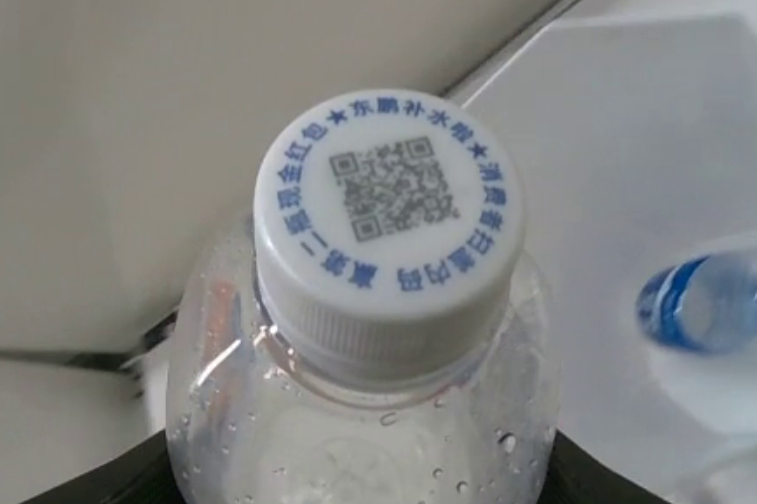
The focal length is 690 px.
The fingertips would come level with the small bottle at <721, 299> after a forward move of 8.6 inches.
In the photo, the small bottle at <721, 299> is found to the right of the gripper.
